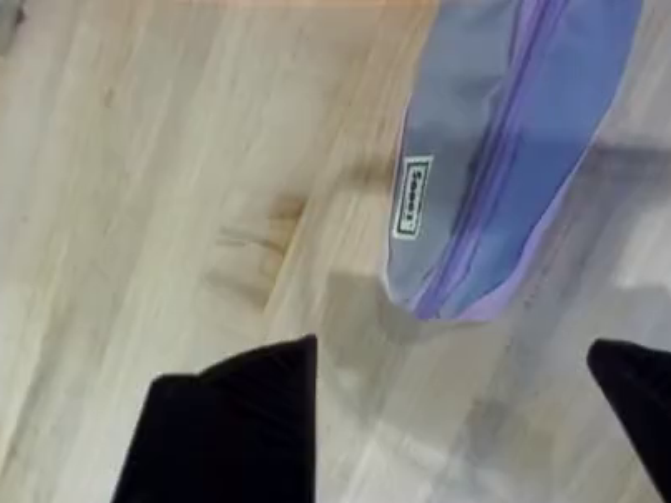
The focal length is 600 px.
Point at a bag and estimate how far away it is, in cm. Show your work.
Position in the image: (505, 151)
Edges: (403, 122), (576, 172)
Size in pixels = sqrt((576 - 403)^2 + (172 - 122)^2) = 180 px
Real size ≈ 8.1 cm
Distance = focal length * real size / size in pixels = 600 * 8.1 / 180 = 27.0 cm
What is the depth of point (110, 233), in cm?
39.4
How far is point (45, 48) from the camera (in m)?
0.391
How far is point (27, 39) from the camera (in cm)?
39.3
